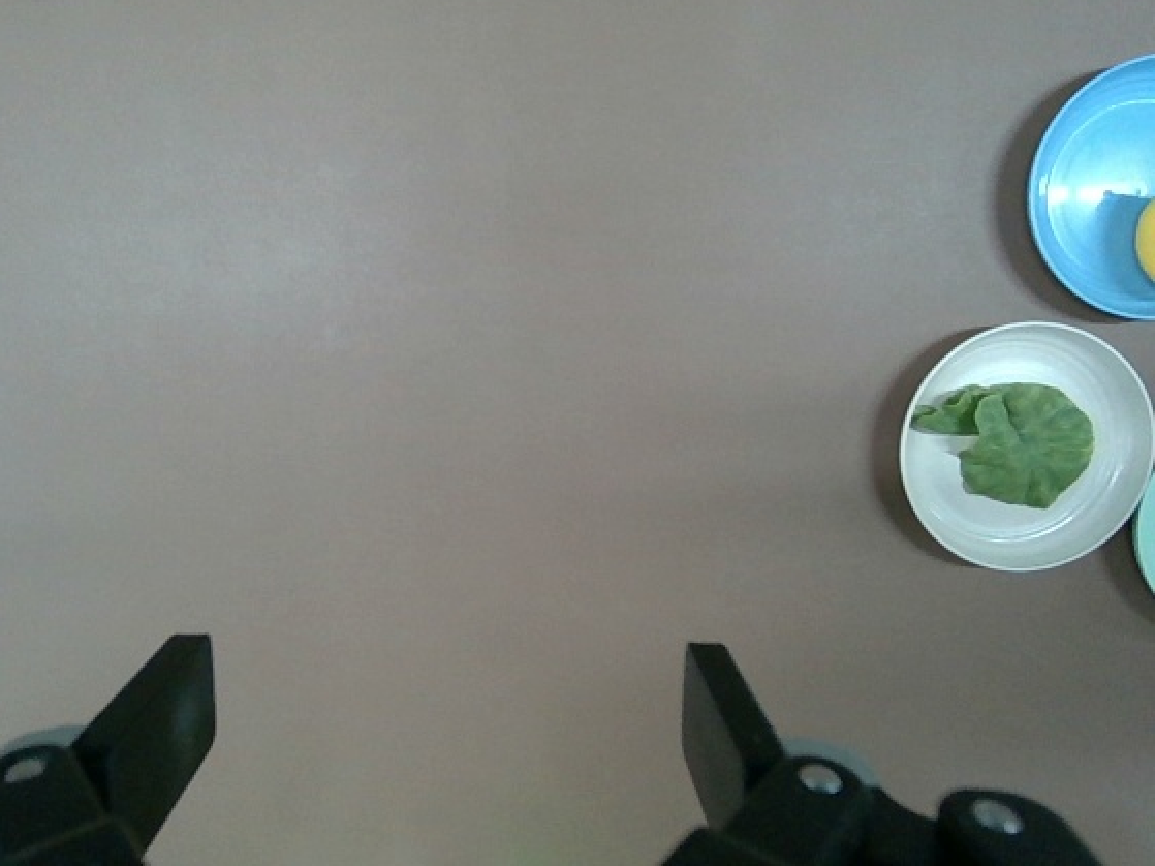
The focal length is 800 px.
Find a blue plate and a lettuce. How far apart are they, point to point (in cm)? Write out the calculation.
Blue plate: pixel (1083, 184), depth: about 62.1 cm
Lettuce: pixel (1015, 443), depth: about 63.2 cm
Gap in the image plane: about 20.8 cm
Depth gap = 63.2 - 62.1 = 1.1 cm
Total distance = sqrt(gap in the image plane^2 + depth gap^2) = sqrt(20.8^2 + 1.1^2) = 20.8 cm
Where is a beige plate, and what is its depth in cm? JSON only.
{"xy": [1032, 540], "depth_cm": 64.0}
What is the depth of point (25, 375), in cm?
65.9
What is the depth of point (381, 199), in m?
0.64
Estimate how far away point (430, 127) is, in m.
0.63
